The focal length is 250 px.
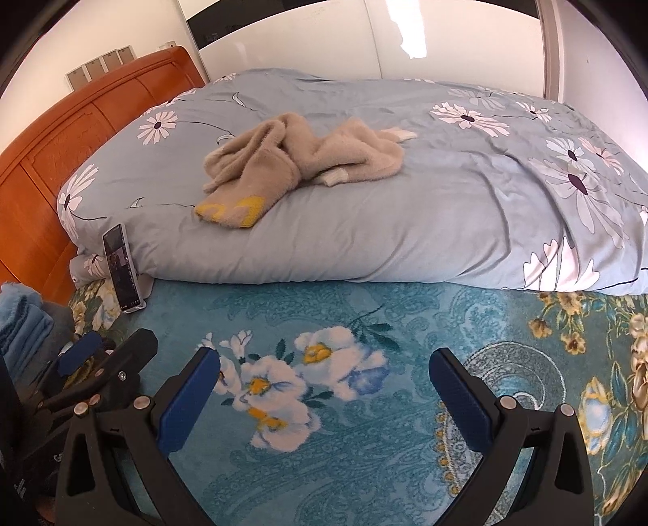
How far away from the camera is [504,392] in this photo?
0.170 metres

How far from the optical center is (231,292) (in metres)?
0.331

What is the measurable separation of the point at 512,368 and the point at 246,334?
0.982 feet

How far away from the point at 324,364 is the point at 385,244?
0.469 feet

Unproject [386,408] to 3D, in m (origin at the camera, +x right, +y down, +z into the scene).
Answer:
(0.057, 0.118, 0.198)

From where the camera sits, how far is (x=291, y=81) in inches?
32.67

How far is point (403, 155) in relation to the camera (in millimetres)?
352

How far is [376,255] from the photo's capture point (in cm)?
26.2

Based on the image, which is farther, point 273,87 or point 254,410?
point 273,87

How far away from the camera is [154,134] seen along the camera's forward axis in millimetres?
506

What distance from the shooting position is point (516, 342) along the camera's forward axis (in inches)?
7.68

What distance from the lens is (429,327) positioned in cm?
23.4

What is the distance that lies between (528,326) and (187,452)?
1.350ft

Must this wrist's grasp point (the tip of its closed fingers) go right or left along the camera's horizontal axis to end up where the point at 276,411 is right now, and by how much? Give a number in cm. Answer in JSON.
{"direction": "left", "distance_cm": 4.9}

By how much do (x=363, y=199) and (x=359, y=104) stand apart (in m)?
0.492

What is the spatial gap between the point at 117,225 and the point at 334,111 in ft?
2.000

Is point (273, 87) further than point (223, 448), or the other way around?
point (273, 87)

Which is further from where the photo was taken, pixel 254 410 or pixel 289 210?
pixel 289 210

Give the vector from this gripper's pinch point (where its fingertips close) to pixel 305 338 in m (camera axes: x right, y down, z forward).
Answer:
(-0.020, 0.029, 0.136)

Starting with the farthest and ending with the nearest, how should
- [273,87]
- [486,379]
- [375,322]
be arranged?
1. [273,87]
2. [375,322]
3. [486,379]

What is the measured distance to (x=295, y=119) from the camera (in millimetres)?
334

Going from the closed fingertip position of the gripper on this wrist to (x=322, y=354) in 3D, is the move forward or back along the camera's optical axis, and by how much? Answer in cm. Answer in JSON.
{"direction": "forward", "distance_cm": 11.9}

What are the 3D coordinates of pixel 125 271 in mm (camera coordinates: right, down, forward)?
(-345, -11, 332)

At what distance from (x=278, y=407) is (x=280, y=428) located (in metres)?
0.023

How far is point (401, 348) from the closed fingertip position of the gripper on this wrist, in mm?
130

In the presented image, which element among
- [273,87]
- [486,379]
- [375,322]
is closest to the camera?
[486,379]

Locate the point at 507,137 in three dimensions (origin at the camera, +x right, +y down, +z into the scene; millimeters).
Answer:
(372, -283, 338)
